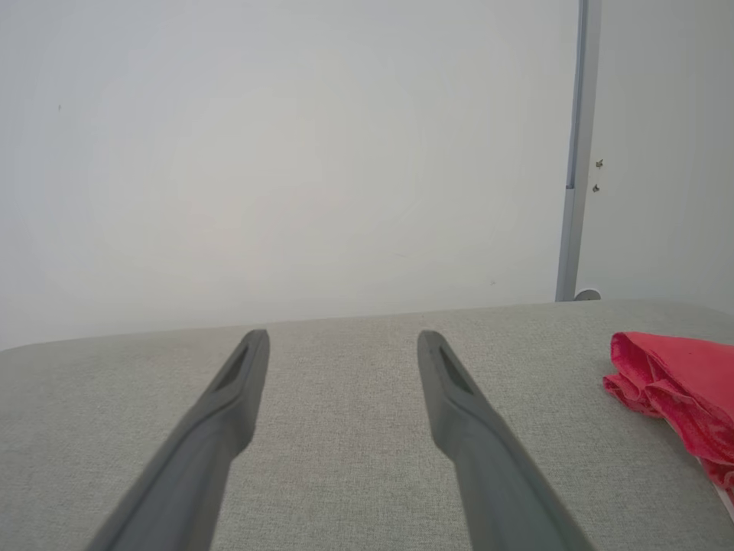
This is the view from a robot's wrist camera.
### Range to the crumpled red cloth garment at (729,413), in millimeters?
235

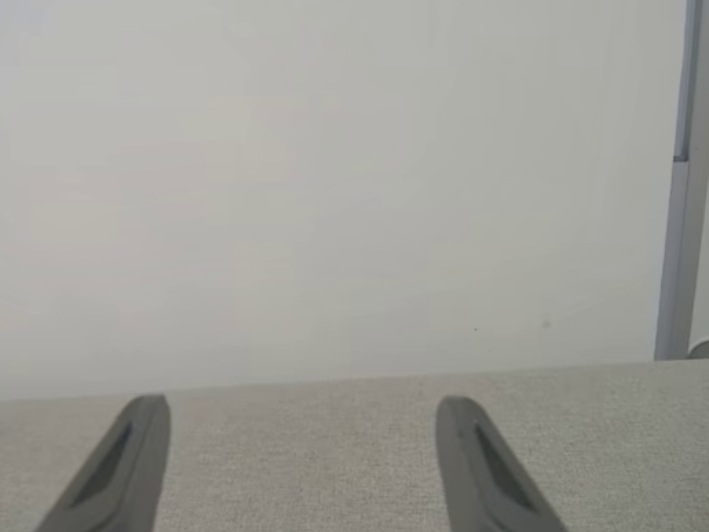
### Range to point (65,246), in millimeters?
615

